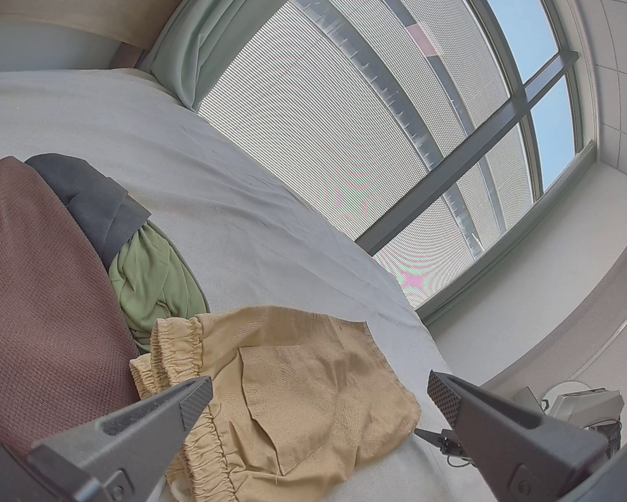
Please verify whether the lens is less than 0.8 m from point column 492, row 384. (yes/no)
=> no
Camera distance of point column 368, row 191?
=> 1.405 m.
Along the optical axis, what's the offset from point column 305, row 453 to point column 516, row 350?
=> 1.185 m farther.
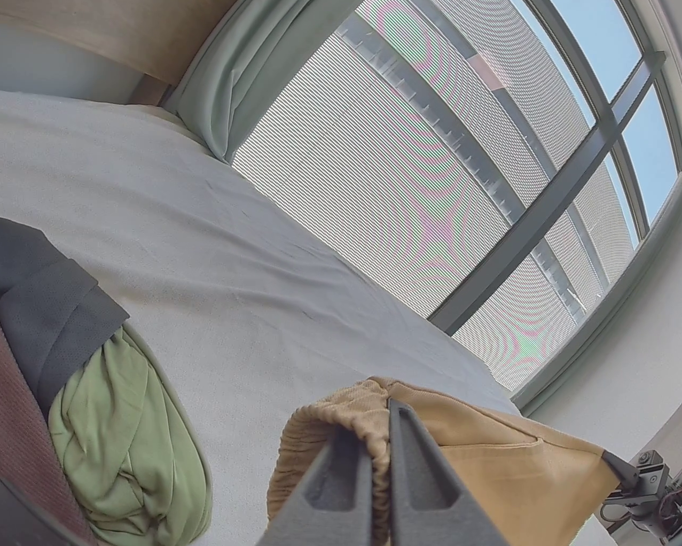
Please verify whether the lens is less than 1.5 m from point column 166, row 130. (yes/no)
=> yes
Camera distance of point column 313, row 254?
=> 0.848 m.
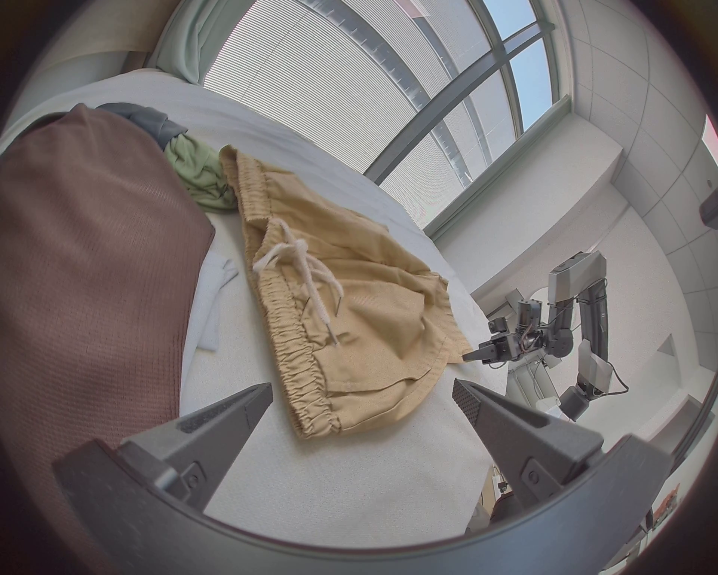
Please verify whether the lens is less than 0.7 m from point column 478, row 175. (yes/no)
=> no
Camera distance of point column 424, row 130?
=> 1.123 m.
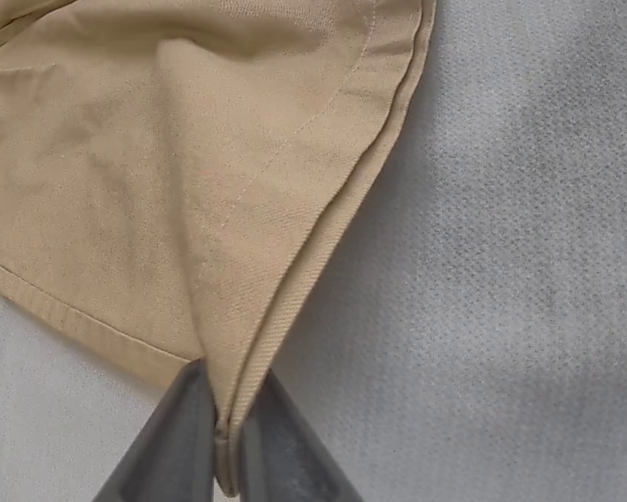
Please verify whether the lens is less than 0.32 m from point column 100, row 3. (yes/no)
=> yes
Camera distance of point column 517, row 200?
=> 0.102 m.
